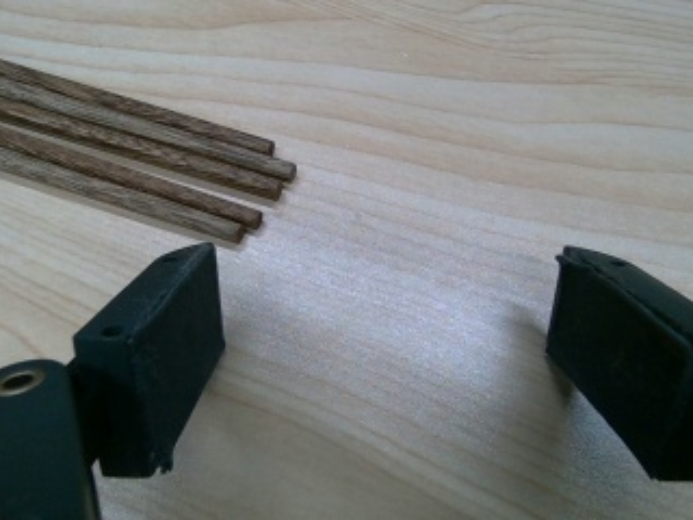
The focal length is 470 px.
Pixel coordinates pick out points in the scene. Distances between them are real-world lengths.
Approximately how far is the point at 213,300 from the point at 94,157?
66mm

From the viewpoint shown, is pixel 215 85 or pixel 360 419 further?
pixel 215 85

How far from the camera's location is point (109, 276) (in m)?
0.110

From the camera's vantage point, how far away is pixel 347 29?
0.496ft

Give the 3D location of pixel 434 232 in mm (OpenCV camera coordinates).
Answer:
(21, -7, 115)

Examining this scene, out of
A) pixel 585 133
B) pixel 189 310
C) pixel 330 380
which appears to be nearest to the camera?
pixel 189 310

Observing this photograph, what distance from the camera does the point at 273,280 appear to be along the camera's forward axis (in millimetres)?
109

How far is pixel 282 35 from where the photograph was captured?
15.0 centimetres

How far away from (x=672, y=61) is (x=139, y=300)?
0.545 ft

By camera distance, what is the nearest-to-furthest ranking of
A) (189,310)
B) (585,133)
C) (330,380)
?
(189,310), (330,380), (585,133)

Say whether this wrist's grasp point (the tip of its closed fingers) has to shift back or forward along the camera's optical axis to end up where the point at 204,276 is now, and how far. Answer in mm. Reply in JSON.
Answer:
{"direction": "back", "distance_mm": 31}

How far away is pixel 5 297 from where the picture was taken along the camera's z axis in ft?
0.352

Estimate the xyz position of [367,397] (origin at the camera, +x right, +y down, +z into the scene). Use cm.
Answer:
(0.4, 2.8, 9.7)

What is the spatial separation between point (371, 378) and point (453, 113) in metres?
0.079

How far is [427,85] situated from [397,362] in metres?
0.084

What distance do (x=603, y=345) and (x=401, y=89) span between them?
0.093m

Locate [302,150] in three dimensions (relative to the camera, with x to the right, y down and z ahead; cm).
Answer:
(-1.2, -3.0, 12.8)

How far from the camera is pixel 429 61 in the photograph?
14.4 centimetres

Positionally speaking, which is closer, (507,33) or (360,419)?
(360,419)

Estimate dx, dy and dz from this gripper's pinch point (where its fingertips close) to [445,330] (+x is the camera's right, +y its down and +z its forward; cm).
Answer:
(1.3, 0.9, -0.9)

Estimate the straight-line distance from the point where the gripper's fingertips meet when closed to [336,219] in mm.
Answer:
21

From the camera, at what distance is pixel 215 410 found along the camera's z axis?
96 millimetres

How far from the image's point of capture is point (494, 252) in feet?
0.370

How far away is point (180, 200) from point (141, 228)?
12 millimetres

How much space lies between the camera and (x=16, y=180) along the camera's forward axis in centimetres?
12.3

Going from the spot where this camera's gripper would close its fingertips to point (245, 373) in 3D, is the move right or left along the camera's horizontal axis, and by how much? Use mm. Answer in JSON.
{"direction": "left", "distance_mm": 30}

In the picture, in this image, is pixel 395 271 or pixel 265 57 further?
pixel 265 57
